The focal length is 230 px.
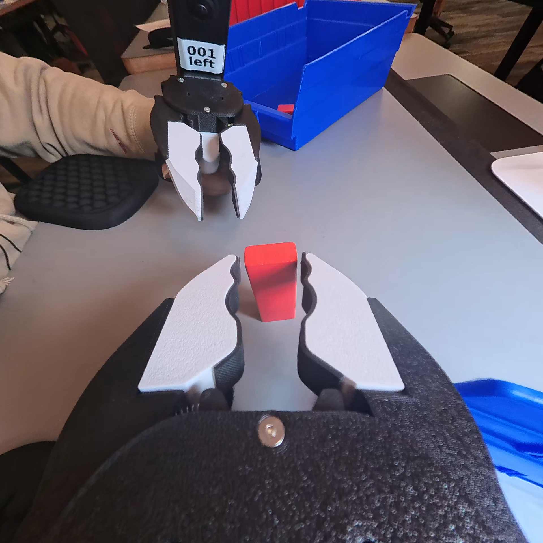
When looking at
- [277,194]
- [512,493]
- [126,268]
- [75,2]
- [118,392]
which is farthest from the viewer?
[75,2]

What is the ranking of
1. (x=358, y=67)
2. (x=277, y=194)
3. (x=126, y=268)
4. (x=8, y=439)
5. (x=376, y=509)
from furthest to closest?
(x=358, y=67) → (x=277, y=194) → (x=126, y=268) → (x=8, y=439) → (x=376, y=509)

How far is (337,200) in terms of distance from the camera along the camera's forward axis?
0.280 meters

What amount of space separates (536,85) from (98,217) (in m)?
2.232

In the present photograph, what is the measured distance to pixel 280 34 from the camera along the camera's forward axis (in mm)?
422

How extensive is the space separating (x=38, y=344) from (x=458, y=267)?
398mm

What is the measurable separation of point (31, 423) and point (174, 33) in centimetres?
32.2

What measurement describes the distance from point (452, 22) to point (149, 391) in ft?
16.145

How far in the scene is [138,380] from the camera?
0.064 m

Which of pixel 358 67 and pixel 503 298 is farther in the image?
pixel 358 67

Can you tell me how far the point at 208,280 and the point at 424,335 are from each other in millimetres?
182

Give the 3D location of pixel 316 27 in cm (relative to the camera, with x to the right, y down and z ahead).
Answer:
(8.8, -47.7, 44.5)

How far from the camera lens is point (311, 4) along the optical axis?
1.408 feet

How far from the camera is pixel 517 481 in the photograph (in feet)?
0.447

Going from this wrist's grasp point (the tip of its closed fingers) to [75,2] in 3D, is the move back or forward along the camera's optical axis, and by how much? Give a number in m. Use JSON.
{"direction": "forward", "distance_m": 0.637}

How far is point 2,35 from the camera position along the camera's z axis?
2265 mm

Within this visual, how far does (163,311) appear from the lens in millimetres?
87

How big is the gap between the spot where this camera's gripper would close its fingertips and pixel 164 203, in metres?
0.226

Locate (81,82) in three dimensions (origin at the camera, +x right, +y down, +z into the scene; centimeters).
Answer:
(-25.6, -25.5, 30.7)

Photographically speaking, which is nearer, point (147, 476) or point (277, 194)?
point (147, 476)

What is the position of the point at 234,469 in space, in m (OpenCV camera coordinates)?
(-0.007, 0.038, 0.044)

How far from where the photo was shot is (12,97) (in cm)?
29.7

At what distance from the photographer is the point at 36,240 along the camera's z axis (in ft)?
0.918

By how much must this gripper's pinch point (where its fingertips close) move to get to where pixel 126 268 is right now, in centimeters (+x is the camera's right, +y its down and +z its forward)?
(-15.7, 0.5, 10.3)

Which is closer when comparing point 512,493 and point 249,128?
point 512,493

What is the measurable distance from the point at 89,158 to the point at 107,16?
0.992 m

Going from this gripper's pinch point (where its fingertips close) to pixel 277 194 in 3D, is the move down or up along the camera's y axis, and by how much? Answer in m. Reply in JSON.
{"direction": "up", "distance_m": 0.090}
